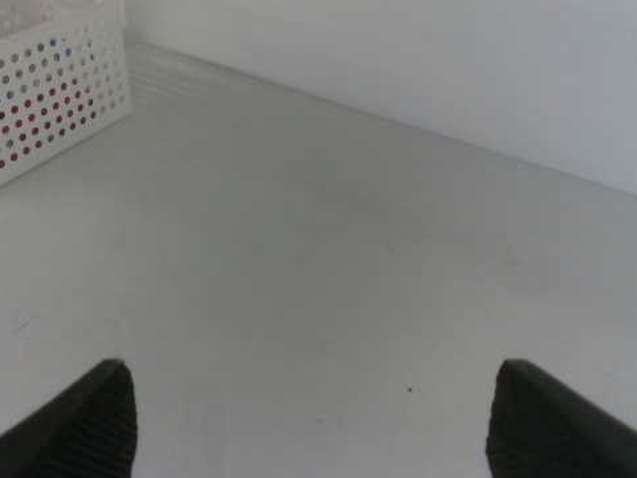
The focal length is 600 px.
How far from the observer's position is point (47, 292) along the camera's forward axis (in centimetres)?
49.9

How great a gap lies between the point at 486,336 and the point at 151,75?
58.7 cm

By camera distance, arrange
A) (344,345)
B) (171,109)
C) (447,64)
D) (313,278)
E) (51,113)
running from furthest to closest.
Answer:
(171,109) > (447,64) > (51,113) > (313,278) > (344,345)

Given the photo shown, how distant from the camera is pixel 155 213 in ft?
1.922

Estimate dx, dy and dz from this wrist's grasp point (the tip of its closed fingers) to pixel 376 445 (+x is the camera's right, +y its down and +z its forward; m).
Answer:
(0.038, 0.105, 0.282)

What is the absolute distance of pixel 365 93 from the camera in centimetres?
74.8

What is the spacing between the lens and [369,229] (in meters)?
0.578

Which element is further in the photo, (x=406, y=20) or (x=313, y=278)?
(x=406, y=20)

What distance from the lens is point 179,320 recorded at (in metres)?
0.481

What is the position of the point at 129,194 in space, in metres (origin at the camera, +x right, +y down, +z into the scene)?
(-0.194, -0.046, 0.608)

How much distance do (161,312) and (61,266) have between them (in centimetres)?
11.3

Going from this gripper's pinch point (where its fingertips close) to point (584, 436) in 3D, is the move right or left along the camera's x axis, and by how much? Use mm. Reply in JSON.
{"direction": "right", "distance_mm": 38}

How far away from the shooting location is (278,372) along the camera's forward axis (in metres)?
0.446

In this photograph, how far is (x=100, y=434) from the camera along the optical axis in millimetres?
96

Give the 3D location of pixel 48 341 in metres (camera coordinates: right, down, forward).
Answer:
(-0.210, 0.080, 0.459)

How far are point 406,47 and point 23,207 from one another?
44.6 cm

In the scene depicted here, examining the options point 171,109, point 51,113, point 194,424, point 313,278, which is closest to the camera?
point 194,424

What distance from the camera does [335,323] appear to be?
1.593 ft

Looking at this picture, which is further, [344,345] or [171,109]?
[171,109]

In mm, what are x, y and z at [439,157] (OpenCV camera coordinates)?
(136, -91, 682)

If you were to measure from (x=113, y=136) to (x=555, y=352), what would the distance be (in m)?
0.520

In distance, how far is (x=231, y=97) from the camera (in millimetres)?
776

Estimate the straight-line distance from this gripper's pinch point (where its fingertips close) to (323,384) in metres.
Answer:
0.329

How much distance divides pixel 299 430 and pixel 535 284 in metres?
0.247

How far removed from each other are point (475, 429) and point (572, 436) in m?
0.344

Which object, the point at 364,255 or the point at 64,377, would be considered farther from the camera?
the point at 364,255

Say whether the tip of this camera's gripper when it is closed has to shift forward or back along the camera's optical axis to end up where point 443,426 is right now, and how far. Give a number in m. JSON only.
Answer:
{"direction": "forward", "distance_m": 0.295}
